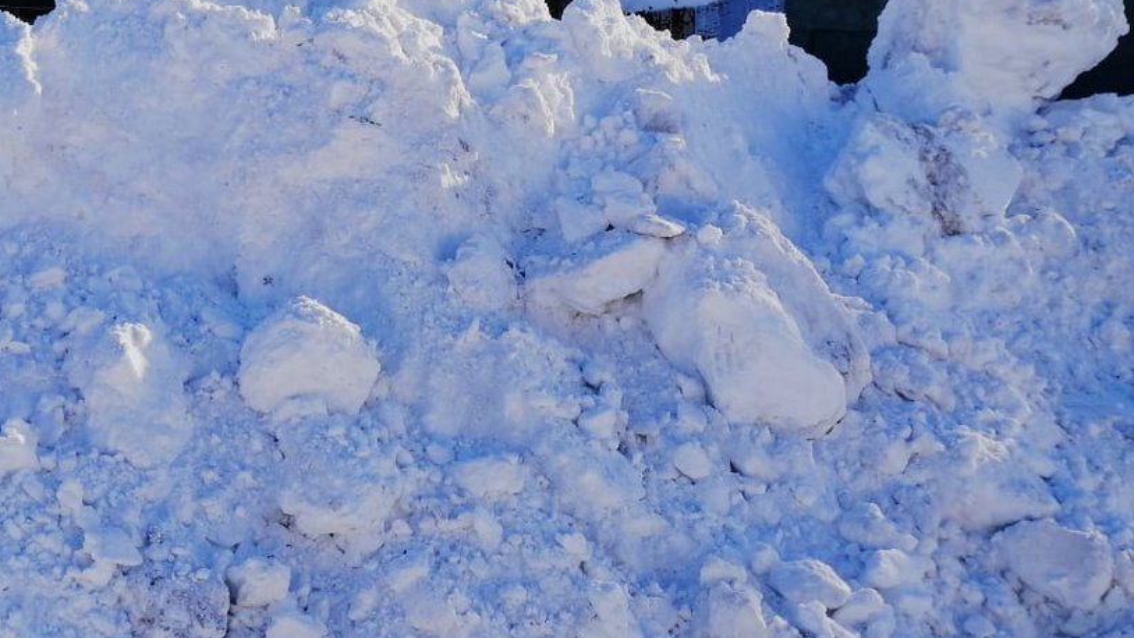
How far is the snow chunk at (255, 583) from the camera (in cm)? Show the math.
Opposite edges: (226, 579), (291, 579)
True span ≈ 22.8 cm
Span in pixels = 291 - 226 = 65 px
Focal length ≈ 1220 px
Depth = focal length × true span / span in pixels = 1220 × 22.8 / 65 = 427.9 cm
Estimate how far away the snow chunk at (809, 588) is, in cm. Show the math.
Opposite edges: (768, 575), (851, 592)
True span ≈ 30.7 cm
Span in pixels = √((851 - 768)² + (592 - 575)²) = 85 px
Depth = focal length × true span / span in pixels = 1220 × 30.7 / 85 = 440.6 cm
